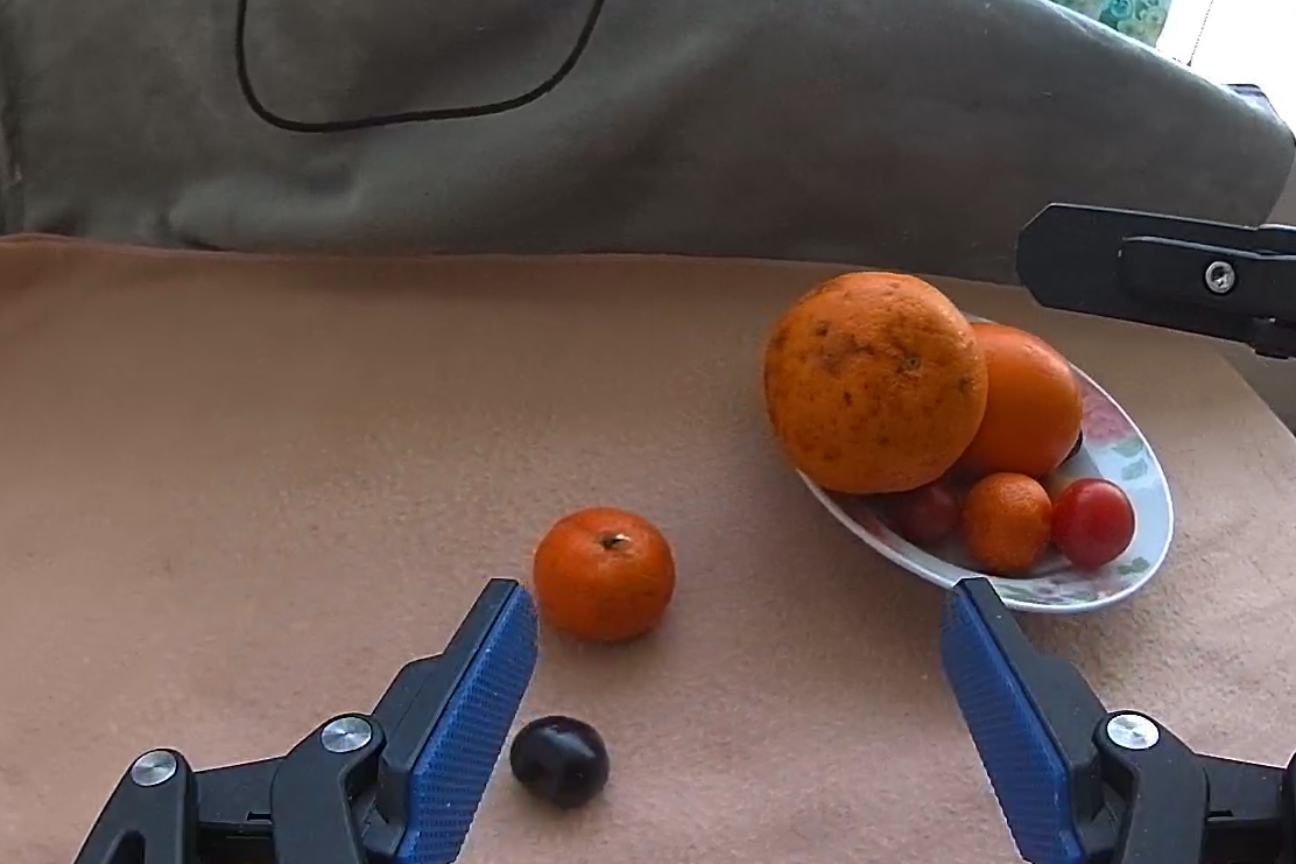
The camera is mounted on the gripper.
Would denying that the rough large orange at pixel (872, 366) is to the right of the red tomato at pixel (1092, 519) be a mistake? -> no
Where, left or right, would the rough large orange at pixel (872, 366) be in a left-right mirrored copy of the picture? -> left
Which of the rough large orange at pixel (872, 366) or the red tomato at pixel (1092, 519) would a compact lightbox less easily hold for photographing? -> the rough large orange
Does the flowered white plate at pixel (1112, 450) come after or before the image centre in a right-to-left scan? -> before
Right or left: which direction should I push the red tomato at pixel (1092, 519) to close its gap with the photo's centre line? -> left
